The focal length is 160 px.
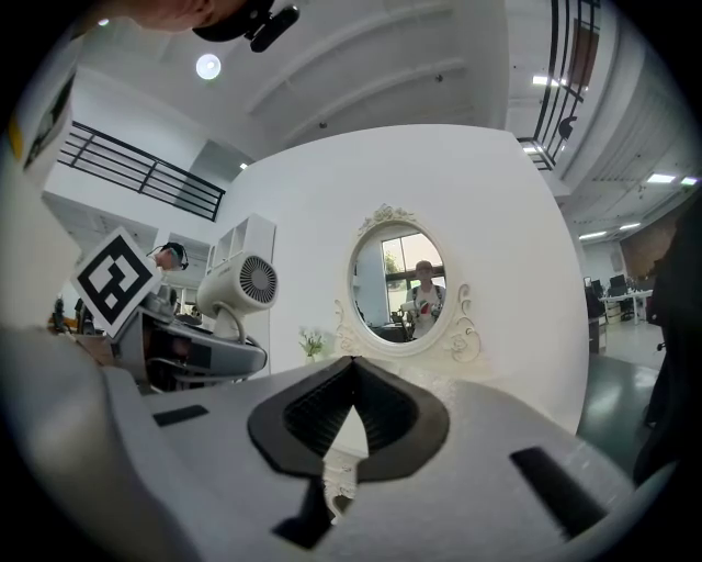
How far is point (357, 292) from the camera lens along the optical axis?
0.863m

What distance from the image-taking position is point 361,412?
9.0cm

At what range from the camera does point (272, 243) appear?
1.369 m

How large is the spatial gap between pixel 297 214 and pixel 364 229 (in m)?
0.710

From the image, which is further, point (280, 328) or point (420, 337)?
point (280, 328)

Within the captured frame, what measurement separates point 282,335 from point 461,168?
1482 millimetres

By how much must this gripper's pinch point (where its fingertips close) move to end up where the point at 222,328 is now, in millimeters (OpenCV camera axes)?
(-140, 5, 47)

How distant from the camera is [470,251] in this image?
1.971 ft

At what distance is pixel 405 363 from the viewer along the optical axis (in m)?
0.643

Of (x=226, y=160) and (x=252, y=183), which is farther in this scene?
(x=226, y=160)

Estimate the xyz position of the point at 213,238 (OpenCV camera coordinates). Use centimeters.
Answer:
(-262.2, -72.0, 253.4)

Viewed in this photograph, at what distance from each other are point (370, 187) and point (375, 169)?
0.146 m

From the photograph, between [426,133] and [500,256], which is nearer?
[500,256]

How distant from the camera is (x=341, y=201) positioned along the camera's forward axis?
3.389 ft

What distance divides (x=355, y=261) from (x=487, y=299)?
0.643m

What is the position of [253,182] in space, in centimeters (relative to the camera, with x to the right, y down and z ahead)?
(-148.9, -142.1, 208.2)

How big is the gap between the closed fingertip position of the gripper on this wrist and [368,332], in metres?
0.705

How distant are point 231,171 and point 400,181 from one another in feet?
15.126

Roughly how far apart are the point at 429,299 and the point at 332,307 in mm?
494

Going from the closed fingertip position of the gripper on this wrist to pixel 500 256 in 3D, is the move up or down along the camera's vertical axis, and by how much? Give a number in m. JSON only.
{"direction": "up", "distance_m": 0.137}

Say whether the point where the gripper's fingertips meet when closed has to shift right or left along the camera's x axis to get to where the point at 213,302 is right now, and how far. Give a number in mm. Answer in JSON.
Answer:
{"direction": "left", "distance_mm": 164}

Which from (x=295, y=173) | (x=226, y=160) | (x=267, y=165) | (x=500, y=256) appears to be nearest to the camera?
(x=500, y=256)

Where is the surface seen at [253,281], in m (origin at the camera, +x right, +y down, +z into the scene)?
(-0.108, 0.005, 0.166)

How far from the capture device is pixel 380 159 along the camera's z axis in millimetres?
953

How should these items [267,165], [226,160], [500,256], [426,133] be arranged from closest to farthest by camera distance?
[500,256], [426,133], [267,165], [226,160]

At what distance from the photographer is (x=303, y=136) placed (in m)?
4.076

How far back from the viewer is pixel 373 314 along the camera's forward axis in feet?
2.609
